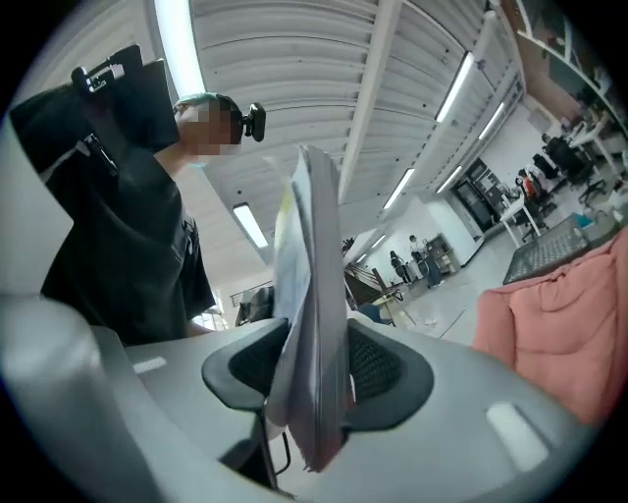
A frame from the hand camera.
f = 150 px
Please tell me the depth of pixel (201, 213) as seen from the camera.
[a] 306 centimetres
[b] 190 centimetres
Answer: [b] 190 centimetres
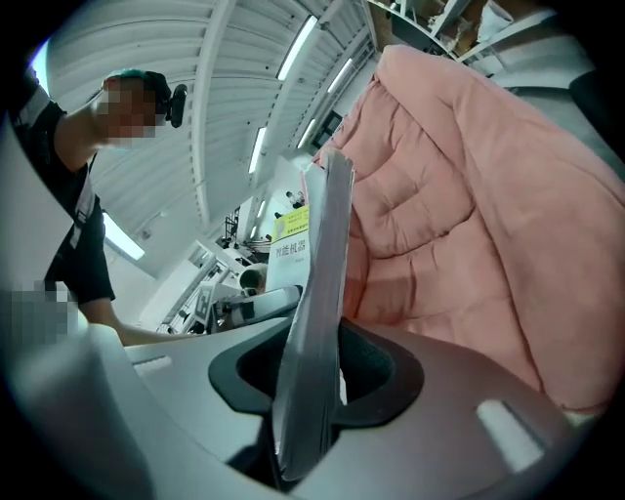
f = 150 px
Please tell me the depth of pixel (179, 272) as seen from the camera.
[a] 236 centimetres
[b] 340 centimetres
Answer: [b] 340 centimetres
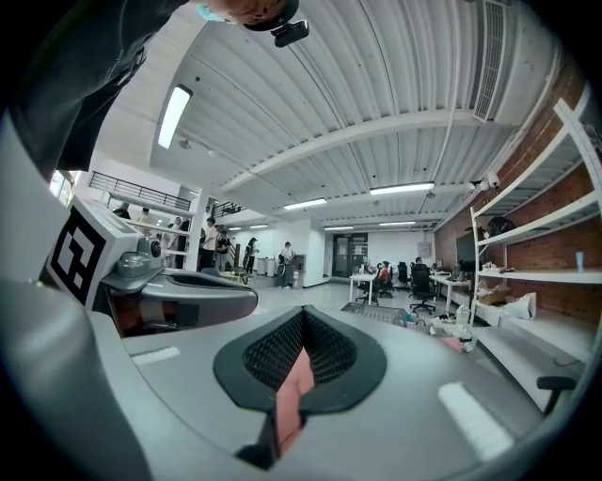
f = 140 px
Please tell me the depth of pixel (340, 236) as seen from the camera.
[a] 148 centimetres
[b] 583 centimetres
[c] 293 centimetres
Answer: [b] 583 centimetres
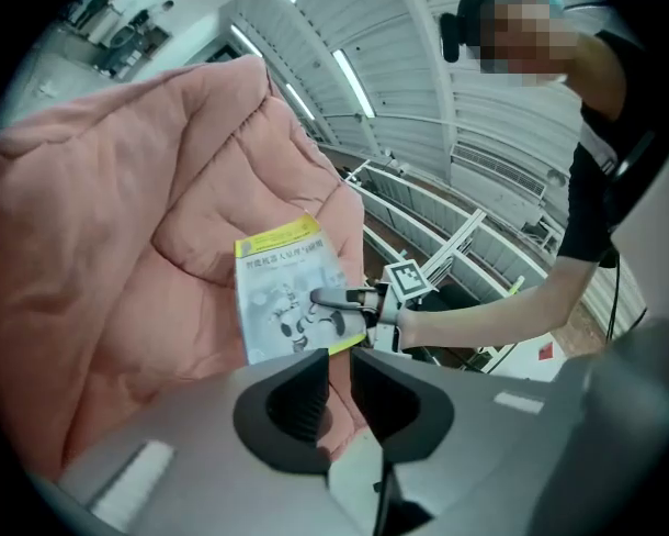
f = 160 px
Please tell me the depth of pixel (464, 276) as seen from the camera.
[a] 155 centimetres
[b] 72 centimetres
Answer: [a] 155 centimetres
